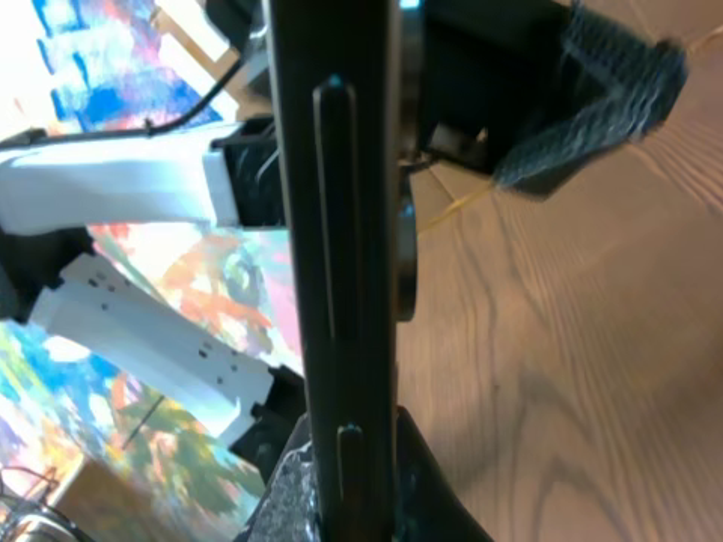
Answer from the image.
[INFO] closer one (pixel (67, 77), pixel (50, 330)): Pixel (50, 330).
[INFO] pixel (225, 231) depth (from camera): 102.6 cm.
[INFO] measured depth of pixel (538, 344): 51.3 cm.
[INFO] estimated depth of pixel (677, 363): 39.2 cm.
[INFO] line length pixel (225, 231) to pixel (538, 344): 71.6 cm.
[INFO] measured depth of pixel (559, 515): 36.2 cm.
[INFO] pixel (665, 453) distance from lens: 34.6 cm.
